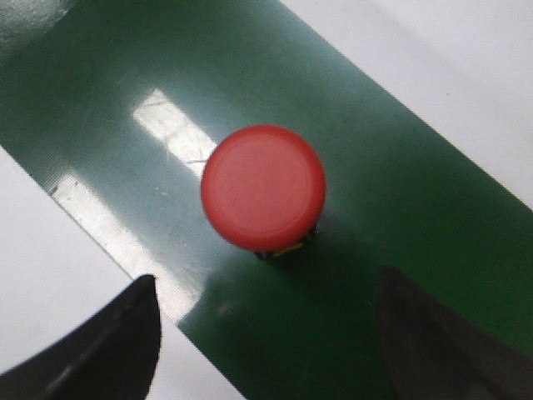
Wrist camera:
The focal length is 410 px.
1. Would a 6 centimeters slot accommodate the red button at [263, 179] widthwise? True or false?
True
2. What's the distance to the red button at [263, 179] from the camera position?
10.4 centimeters
